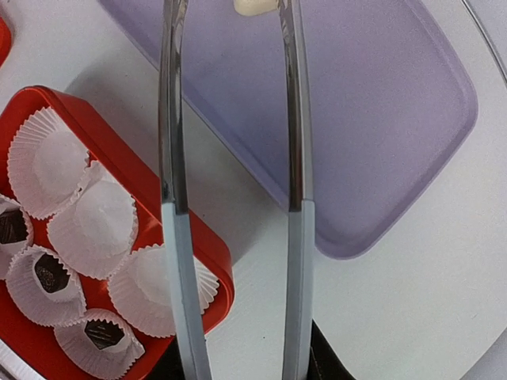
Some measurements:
> To get to the purple tray at (394,100) in this view, which way must the orange plastic box at (32,340) slide, left or right?
Right.
> I need the round white frilly paper cup at (48,309) at the purple tray at (394,100). Do I move it left or right in the picture?
Right.
> Judging by the image, which way, down or up, should the orange plastic box at (32,340) go to reach the purple tray at (394,100)?
Up.
> In this photo, would you say the purple tray at (394,100) is down or up from the round white frilly paper cup at (48,309)?
Up.
> Does a forward move of 30 cm leave the gripper's fingertips short of the purple tray at (394,100)? (Y/N)
N.
